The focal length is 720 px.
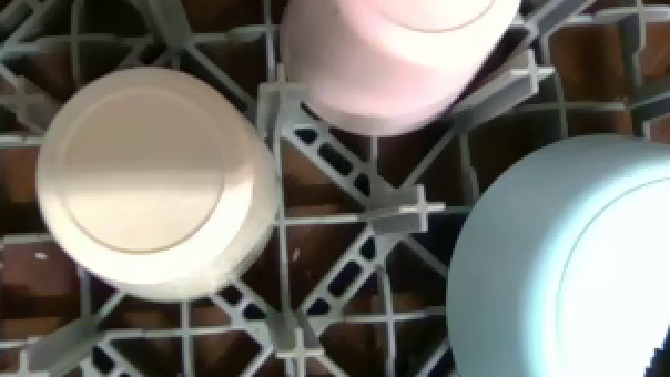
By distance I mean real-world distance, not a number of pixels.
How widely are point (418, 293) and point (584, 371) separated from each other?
0.096m

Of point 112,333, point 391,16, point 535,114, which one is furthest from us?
point 535,114

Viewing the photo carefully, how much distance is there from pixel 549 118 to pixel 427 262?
76mm

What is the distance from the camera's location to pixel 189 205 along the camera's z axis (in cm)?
18.6

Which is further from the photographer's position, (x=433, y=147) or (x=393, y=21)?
(x=433, y=147)

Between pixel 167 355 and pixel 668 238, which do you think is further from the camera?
pixel 167 355

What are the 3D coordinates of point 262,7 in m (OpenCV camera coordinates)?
(-0.031, -0.077, 0.298)

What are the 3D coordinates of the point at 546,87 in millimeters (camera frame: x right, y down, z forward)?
(85, -42, 295)

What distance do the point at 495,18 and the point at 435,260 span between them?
0.378 feet

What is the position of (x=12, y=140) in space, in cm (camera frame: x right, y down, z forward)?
(-12.4, -1.8, 26.9)

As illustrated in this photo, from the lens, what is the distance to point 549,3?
0.286 m

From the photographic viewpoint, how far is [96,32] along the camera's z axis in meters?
0.286

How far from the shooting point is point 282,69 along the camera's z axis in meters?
0.268

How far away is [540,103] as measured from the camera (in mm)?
294

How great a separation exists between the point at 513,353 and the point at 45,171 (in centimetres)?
14.0

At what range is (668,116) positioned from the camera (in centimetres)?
31.5

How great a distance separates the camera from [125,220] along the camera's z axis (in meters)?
0.185

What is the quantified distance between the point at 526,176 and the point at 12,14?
206mm

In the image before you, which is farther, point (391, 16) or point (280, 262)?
point (280, 262)

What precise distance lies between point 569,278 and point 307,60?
0.108 metres

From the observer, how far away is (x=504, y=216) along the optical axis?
0.769ft

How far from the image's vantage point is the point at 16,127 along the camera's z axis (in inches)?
11.11

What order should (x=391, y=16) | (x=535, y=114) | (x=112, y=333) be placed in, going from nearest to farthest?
(x=391, y=16)
(x=112, y=333)
(x=535, y=114)
